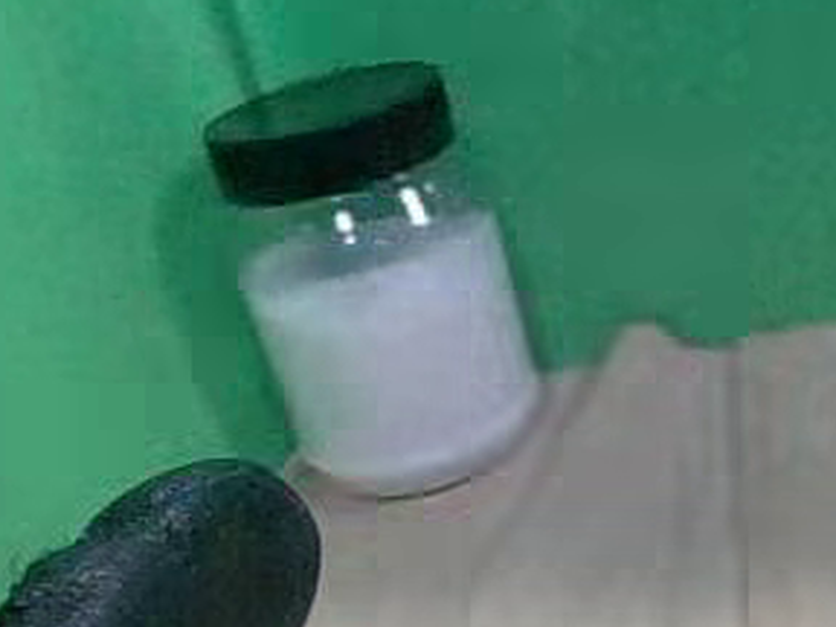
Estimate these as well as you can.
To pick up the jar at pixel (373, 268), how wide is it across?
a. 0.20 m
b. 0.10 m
b. 0.10 m
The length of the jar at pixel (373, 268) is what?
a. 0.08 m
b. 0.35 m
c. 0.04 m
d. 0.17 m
d. 0.17 m
